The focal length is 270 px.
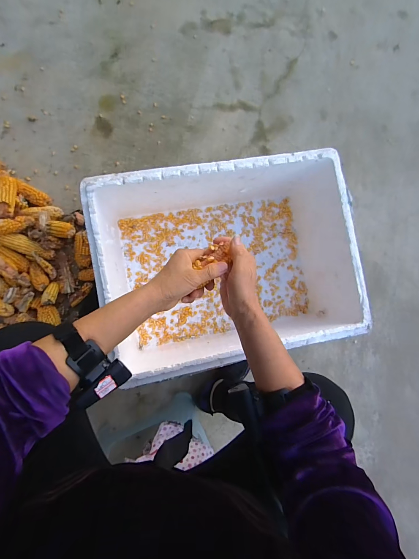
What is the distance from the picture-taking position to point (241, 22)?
94.7cm

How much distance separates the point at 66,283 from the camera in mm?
788

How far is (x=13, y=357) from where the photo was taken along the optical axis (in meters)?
0.278

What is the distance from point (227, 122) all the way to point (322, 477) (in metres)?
0.963

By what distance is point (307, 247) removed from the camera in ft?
2.775

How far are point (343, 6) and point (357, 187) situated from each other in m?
0.686

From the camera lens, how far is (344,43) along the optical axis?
1.007 meters

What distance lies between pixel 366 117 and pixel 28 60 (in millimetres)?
1148

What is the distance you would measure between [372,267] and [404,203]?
10.46 inches

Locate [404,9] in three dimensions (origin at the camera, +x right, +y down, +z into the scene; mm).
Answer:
(770, -1065, 1077)

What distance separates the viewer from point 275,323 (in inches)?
33.47

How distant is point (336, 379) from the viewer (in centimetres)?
92.5

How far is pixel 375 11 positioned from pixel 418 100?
0.384m

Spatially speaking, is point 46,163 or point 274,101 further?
point 274,101

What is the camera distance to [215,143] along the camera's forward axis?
0.901 m

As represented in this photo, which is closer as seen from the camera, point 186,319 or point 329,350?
point 186,319

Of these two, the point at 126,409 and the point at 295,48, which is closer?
the point at 126,409

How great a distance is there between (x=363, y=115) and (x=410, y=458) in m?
1.215

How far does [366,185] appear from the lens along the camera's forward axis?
0.981 m

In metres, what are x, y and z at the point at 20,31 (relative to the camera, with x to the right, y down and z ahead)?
(-0.592, -0.776, 0.856)

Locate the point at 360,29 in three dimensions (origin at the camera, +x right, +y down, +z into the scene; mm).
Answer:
(569, -938, 1027)
